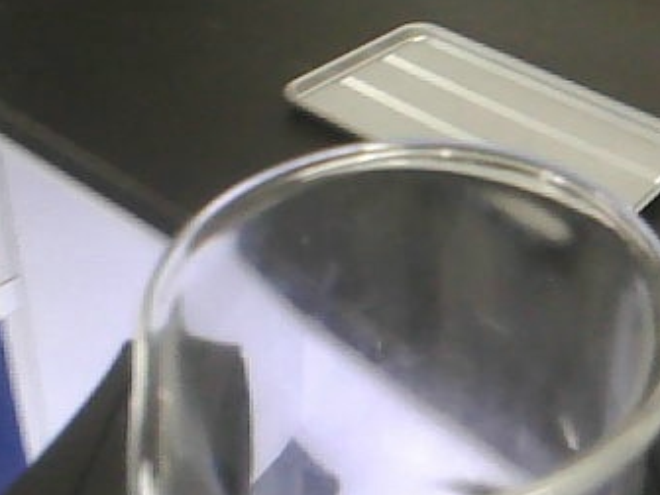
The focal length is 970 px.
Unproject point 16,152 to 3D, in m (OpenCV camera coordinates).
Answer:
(-0.200, -0.062, 0.646)

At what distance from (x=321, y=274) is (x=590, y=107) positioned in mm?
541

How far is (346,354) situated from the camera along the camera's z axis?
0.116 meters

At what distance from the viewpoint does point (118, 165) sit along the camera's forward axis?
576mm

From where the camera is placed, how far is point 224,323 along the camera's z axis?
0.364 feet

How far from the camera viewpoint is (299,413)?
110 mm

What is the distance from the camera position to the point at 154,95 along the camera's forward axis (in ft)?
2.093

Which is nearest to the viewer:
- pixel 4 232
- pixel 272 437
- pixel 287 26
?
pixel 272 437

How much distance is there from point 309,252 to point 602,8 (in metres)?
0.700

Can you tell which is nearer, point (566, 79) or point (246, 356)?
point (246, 356)

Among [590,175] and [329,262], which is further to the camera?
[590,175]

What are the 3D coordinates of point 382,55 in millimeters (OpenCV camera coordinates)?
(36, -136, 678)

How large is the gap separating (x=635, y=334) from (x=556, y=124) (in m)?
0.523

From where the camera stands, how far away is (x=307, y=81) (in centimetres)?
63.7

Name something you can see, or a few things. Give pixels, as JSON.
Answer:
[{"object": "beaker", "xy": [411, 382]}]

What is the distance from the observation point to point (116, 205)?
0.579m

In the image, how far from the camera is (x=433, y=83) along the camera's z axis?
2.125ft

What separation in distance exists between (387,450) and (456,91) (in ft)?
1.824
